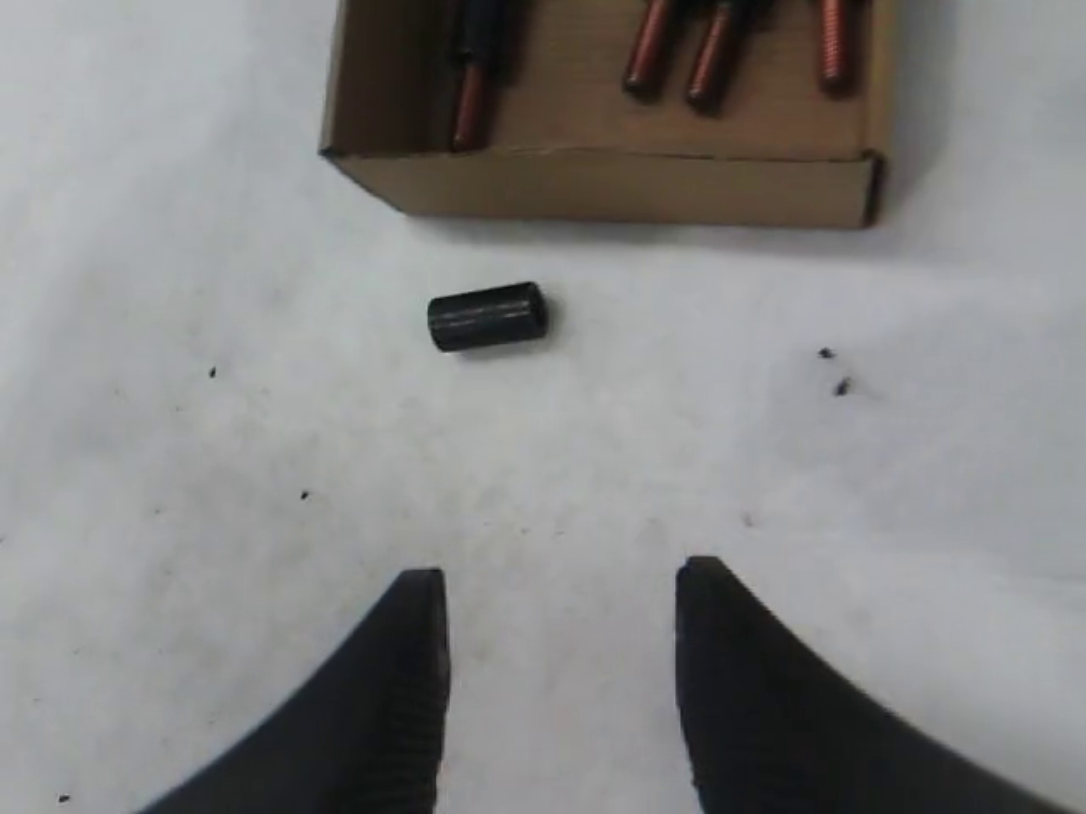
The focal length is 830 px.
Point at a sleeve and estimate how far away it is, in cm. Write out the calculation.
Pixel: (487, 316)
Edges: (430, 328), (547, 308)
Apparent size = sqrt((547 - 430)**2 + (328 - 308)**2) = 119 px
Actual size ~ 3.6 cm
Distance from the camera = focal length * actual size / apparent size = 830 * 3.6 / 119 = 25.1 cm
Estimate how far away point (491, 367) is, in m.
0.262
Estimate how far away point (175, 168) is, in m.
0.308
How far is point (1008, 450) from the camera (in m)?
0.217
